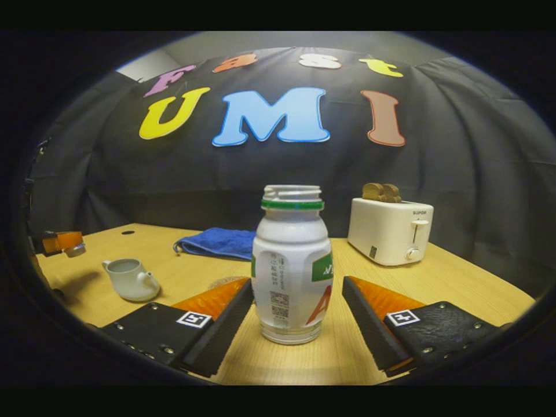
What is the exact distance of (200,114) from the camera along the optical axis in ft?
1.907

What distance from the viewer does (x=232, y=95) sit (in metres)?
0.559

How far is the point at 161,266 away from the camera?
298 mm

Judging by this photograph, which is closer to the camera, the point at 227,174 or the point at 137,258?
the point at 137,258

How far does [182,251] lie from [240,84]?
659 millimetres

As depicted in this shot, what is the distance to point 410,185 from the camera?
48.6cm

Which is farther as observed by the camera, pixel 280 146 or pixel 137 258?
pixel 280 146

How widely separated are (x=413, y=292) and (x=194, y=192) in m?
0.649

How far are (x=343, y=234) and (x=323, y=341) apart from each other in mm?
428

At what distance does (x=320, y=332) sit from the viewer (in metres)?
0.139

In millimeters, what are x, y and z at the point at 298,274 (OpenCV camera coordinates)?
(12, 43, 104)

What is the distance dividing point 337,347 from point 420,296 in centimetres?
16.1

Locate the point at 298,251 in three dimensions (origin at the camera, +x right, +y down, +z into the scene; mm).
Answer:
(11, 27, 104)

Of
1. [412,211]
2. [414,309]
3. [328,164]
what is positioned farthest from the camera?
[328,164]

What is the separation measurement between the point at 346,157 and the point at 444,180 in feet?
1.218

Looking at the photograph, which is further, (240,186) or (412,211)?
(240,186)

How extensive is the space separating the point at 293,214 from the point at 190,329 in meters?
0.088

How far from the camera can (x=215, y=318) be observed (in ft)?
0.260

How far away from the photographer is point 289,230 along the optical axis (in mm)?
107

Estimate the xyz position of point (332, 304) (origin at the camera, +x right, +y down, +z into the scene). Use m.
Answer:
(0.065, 0.131, 0.198)

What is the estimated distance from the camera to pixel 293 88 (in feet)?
1.706

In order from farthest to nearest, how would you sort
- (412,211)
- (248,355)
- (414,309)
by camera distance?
(412,211) → (248,355) → (414,309)

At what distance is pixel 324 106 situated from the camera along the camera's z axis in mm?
508
